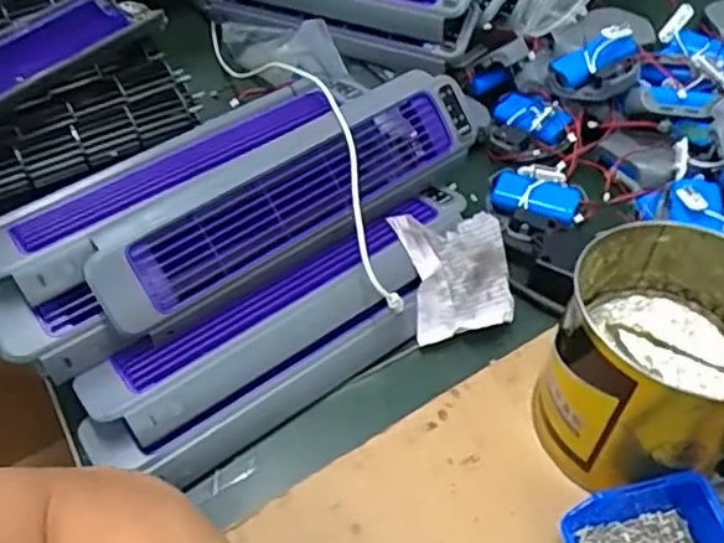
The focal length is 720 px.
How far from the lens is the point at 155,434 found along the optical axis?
43.5cm

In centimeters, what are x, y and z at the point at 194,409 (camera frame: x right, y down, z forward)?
(-10.4, 8.6, 44.4)

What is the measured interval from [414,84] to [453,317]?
17.4cm

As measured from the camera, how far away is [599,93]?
23.49 inches

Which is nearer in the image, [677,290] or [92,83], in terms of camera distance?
[677,290]

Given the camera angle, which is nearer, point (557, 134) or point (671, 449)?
point (671, 449)

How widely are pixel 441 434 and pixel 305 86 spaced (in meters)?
0.28

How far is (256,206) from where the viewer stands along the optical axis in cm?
46.8

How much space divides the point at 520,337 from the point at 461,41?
0.881ft

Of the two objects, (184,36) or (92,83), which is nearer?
(92,83)

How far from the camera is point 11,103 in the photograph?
21.13 inches

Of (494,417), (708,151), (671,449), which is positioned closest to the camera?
(671,449)

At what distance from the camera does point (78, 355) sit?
0.44 metres

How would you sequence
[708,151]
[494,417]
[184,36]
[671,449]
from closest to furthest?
[671,449] < [494,417] < [708,151] < [184,36]

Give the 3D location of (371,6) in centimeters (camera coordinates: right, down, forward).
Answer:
(0.8, -23.0, 62.2)

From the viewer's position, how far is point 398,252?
1.661ft

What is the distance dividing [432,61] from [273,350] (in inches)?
12.24

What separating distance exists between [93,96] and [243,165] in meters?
0.20

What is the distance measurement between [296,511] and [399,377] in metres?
0.12

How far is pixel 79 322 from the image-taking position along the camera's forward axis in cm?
44.6

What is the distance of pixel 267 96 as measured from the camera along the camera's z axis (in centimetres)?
55.7

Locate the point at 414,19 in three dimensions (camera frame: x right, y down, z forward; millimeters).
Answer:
(45, -213, 606)

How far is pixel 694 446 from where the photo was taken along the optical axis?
38.4 centimetres
